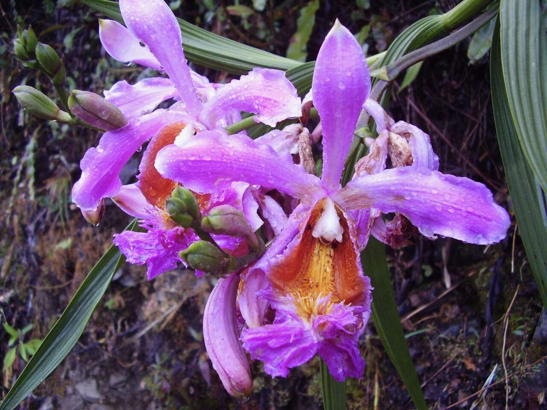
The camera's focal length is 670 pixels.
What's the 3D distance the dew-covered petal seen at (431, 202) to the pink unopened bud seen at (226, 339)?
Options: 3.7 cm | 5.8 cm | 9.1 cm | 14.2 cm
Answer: 9.1 cm
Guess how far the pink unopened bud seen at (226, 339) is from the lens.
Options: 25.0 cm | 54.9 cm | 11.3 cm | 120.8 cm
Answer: 25.0 cm
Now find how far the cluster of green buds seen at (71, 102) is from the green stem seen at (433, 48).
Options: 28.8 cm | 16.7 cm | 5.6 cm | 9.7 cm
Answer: 16.7 cm
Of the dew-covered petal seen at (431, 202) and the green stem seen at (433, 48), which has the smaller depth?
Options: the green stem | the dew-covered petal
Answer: the dew-covered petal
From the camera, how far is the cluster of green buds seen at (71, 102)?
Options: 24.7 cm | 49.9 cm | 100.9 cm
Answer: 24.7 cm
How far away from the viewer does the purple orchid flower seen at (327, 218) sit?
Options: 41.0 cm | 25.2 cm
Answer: 25.2 cm
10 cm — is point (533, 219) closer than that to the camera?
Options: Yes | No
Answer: No
